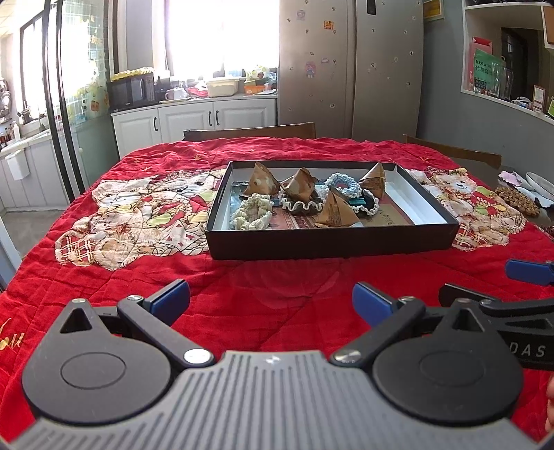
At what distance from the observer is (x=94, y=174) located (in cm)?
178.4

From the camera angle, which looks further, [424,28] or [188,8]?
[188,8]

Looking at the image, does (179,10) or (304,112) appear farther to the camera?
(179,10)

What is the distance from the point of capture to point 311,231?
270mm

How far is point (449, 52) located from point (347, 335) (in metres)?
1.654

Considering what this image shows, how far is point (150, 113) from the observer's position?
172.4cm

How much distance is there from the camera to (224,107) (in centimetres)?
173.6

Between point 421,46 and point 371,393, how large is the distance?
1.821 metres

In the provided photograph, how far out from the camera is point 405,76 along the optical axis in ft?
4.156

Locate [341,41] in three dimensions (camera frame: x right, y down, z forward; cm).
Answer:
(38.3, -102.2, 118.2)

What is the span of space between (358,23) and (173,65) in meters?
1.662

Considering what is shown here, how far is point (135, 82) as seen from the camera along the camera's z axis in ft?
5.244

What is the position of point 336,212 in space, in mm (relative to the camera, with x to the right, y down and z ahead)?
(78, -9, 317)

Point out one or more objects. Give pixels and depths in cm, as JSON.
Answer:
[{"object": "cream crocheted scrunchie", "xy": [251, 212], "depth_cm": 34.8}, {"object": "red quilted cloth", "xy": [263, 294], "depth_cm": 24.8}]

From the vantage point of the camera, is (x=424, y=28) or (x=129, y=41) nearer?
(x=424, y=28)

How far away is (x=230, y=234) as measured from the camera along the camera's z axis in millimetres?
269

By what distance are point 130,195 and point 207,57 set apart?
2059 mm

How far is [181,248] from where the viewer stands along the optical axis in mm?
302
